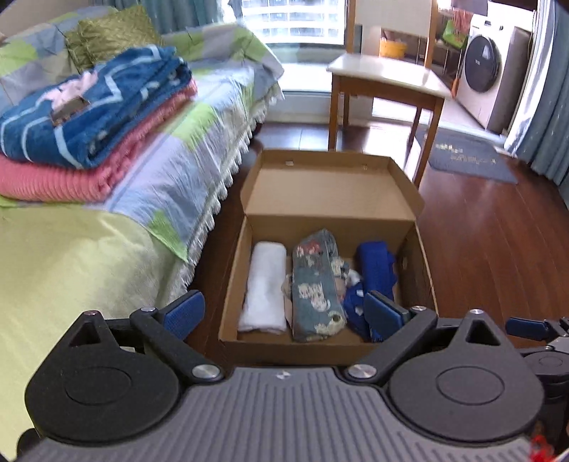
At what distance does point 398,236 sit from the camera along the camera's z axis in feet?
1.623

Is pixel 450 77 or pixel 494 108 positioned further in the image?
pixel 450 77

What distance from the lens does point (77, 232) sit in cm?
30.2

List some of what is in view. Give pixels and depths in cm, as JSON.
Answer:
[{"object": "blue shopping bag", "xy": [375, 267], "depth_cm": 47.1}, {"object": "bed", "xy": [71, 256], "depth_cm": 27.6}, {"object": "open cardboard box", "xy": [234, 284], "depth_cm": 41.0}, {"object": "white roll", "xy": [265, 287], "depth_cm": 46.7}, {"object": "floral folded bag", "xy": [316, 284], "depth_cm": 44.3}]

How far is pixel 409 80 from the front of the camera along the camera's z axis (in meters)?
0.681

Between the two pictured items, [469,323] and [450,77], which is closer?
[469,323]

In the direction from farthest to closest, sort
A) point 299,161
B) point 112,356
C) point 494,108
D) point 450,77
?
point 450,77 → point 494,108 → point 299,161 → point 112,356

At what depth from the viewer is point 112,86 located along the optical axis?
32.5 cm

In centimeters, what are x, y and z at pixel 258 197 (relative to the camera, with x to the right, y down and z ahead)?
(-5.9, -6.7, 53.6)

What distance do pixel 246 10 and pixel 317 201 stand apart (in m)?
3.061

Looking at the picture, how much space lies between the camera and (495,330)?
67 millimetres

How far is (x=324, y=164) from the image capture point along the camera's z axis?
63.0cm

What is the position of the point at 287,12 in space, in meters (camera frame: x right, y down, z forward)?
(0.007, -2.459, 2.243)

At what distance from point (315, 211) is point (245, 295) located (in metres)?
0.204

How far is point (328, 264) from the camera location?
0.463m

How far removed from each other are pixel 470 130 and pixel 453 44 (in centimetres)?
123.9

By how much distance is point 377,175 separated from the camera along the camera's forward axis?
0.593 metres

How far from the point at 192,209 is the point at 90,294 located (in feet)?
0.968
